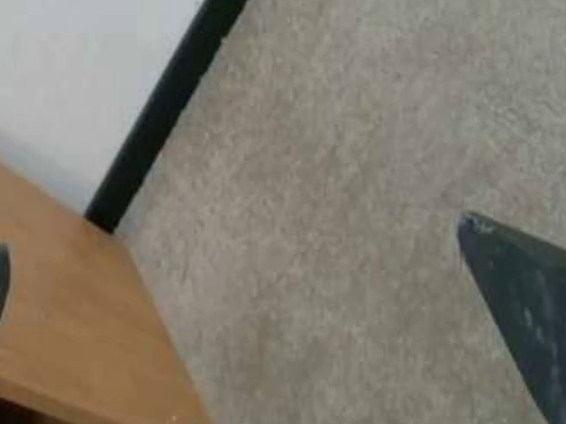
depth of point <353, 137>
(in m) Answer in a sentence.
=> The camera sees point <353, 137> at a depth of 0.609 m.
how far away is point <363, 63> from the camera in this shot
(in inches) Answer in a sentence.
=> From the viewpoint of this photo, point <363, 63> is 25.2 in away.
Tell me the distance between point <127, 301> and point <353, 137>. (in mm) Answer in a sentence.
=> Taking depth into account, point <127, 301> and point <353, 137> are 292 mm apart.
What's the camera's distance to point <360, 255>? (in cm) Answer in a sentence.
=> The distance between the lens and point <360, 255> is 55.7 cm.
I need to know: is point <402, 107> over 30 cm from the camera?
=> Yes
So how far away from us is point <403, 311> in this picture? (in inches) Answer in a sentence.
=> The depth of point <403, 311> is 20.3 in.
